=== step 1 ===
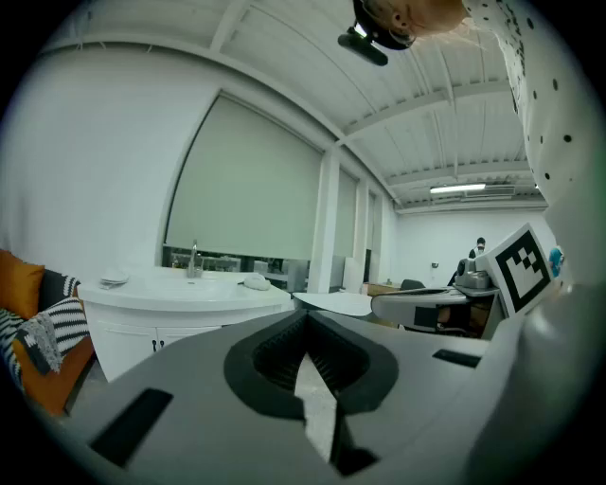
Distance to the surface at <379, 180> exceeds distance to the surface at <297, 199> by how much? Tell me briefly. Something like 1.26 meters.
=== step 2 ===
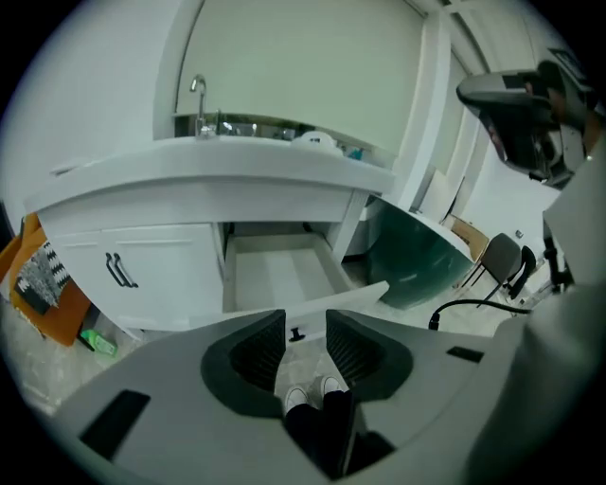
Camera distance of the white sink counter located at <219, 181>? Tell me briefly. About 0.19 meters.
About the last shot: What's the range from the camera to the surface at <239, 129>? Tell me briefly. Maybe 0.81 meters.
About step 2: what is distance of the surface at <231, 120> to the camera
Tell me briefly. 0.63 meters, roughly.
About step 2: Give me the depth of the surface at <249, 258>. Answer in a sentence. The surface at <249, 258> sits about 0.37 meters away.
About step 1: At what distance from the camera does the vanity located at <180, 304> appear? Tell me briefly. 0.42 meters.
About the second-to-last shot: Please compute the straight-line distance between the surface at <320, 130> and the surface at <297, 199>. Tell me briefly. Roughly 1.06 meters.
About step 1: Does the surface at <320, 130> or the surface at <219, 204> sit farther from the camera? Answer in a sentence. It's the surface at <320, 130>.
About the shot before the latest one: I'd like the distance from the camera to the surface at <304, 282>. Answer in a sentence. It's 2.19 meters away.
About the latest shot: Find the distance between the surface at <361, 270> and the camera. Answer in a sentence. I'd say 1.21 meters.
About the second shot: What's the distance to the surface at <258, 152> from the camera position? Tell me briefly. Approximately 0.16 meters.
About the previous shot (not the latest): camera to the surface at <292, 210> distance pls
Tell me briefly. About 1.64 meters.
